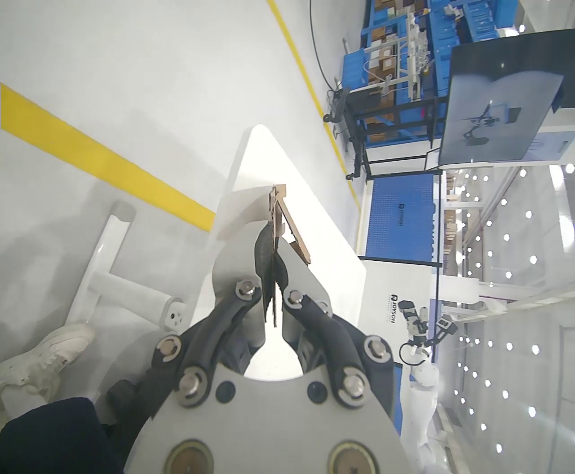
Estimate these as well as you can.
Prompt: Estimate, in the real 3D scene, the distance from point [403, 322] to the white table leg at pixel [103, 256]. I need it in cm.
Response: Around 343.6 cm, point to point.

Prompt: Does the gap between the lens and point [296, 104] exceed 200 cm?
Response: no

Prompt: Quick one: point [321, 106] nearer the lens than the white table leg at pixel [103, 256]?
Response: no

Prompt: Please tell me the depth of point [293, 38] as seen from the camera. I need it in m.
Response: It's 1.494 m away.

